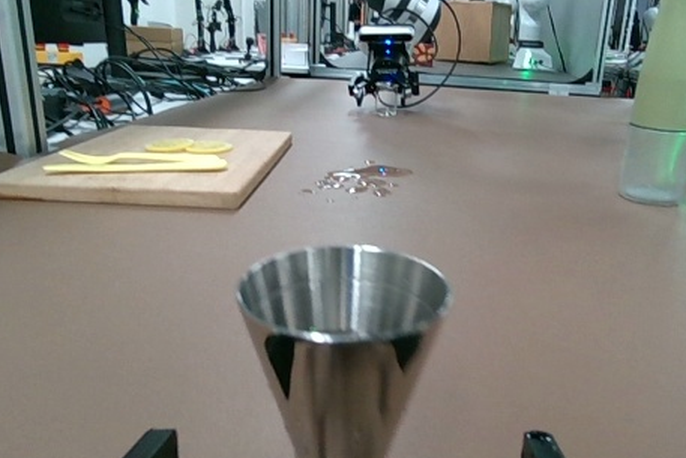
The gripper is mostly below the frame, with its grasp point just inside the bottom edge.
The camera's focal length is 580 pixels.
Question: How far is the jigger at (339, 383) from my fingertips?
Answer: About 5.8 cm.

